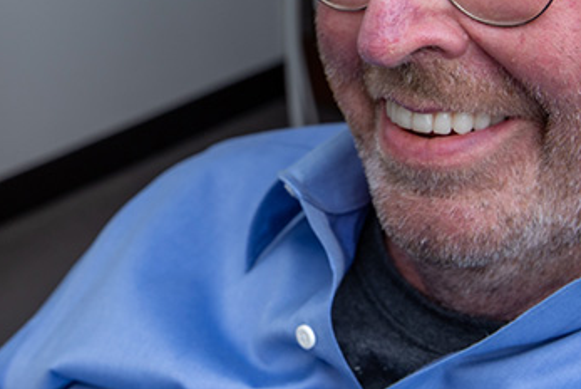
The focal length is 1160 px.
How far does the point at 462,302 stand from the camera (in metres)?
1.05

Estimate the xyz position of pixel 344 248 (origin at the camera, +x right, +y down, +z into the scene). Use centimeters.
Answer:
(5, 5, 114)

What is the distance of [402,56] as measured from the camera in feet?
2.94

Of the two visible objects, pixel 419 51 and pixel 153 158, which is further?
pixel 153 158

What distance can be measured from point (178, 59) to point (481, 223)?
8.14ft

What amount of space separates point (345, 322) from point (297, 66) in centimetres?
110

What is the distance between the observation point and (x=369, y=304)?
110 centimetres

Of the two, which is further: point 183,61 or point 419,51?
point 183,61

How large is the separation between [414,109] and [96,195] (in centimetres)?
230

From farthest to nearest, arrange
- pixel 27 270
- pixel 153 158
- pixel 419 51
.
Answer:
pixel 153 158
pixel 27 270
pixel 419 51

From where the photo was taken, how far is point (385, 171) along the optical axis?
98 cm

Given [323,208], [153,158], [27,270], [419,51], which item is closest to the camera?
[419,51]

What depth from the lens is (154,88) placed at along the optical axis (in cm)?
331

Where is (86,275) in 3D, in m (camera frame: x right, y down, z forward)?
(-0.22, 0.09, 1.24)

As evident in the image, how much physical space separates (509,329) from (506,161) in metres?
0.13

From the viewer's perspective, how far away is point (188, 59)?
3.39m

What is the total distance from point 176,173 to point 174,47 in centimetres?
211

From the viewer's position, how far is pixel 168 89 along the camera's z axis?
3.36 m

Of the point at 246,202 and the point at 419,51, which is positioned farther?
the point at 246,202

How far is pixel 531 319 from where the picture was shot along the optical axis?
92cm

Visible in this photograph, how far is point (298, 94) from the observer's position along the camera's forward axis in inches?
87.7

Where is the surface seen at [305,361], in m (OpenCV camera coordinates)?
(0.01, 0.15, 1.04)

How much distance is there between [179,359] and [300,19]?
969 mm
